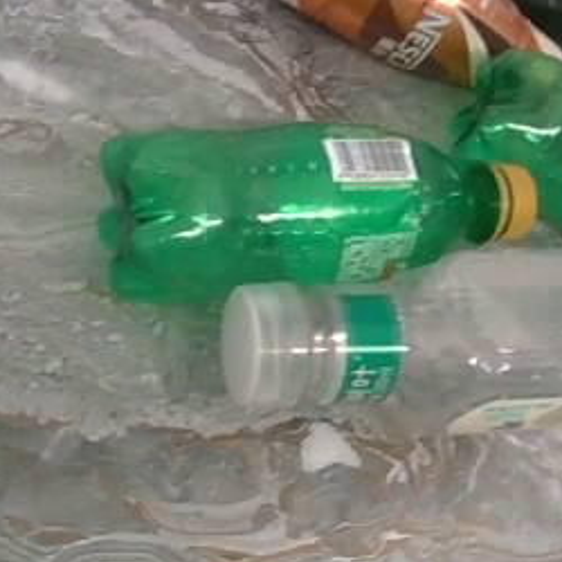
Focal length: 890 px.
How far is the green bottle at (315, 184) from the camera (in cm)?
29.7
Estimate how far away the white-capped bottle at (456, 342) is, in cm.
30.0
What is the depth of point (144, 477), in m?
0.28
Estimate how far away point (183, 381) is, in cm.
30.1
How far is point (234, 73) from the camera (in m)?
0.37
